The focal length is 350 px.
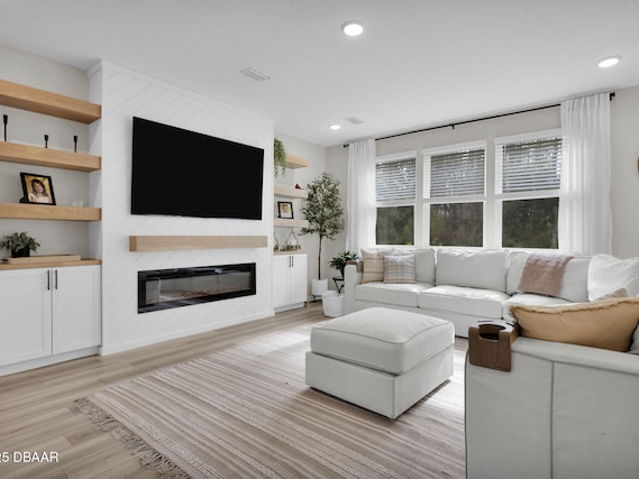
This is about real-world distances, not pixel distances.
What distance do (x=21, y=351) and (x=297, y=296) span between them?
3183 mm

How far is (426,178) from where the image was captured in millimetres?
5260

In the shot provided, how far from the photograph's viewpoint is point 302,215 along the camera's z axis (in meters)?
5.82

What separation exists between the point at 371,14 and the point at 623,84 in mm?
3021

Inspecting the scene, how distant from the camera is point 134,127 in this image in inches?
137

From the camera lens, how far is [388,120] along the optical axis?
16.1 feet

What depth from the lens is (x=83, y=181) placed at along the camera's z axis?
11.5 ft

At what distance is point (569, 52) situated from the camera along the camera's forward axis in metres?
2.97

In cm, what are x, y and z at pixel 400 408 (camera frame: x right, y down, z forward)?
(49, 102, 212)

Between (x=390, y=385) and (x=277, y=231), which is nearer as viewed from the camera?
(x=390, y=385)

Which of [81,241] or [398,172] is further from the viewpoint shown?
[398,172]

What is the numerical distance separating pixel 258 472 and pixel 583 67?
4.17 m

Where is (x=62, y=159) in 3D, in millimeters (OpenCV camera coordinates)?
(-2200, -683, 3085)

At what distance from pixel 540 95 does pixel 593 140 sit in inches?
29.5

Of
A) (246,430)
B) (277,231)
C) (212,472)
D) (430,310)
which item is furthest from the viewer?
(277,231)

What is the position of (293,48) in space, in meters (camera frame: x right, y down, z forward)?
(-0.22, -1.62, 3.01)

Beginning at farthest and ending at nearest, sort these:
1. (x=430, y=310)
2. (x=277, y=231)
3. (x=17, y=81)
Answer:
(x=277, y=231) > (x=430, y=310) > (x=17, y=81)

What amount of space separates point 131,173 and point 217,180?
96 centimetres

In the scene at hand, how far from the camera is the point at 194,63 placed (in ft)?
10.9

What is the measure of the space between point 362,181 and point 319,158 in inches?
38.8

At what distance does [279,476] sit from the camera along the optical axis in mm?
1647

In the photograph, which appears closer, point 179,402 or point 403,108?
point 179,402

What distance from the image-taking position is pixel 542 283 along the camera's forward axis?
11.7 feet
